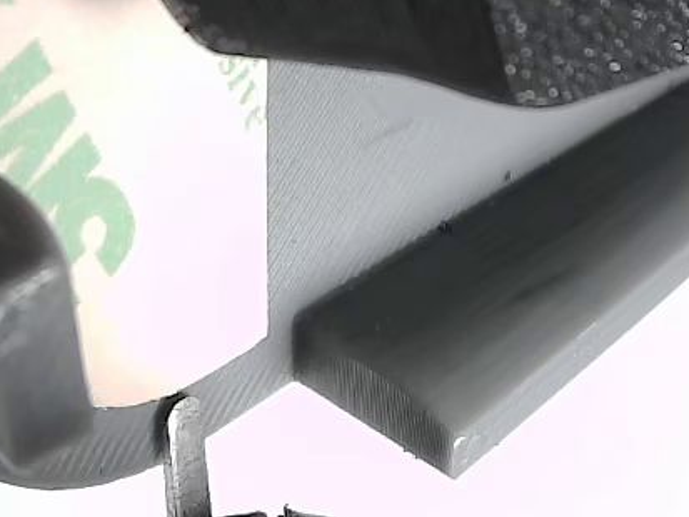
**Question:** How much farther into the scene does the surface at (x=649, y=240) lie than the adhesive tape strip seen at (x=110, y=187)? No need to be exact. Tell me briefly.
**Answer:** Something like 0.05 m.

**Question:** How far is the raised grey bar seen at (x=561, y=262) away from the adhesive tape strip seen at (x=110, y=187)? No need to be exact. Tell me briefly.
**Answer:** About 0.06 m apart.

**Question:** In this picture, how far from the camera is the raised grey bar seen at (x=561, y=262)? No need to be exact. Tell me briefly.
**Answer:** 0.13 m.

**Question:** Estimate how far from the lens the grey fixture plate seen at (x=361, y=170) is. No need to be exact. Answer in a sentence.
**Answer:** The grey fixture plate seen at (x=361, y=170) sits about 0.12 m away.

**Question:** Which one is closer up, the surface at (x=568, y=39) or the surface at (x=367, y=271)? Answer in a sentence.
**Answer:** The surface at (x=568, y=39) is closer.

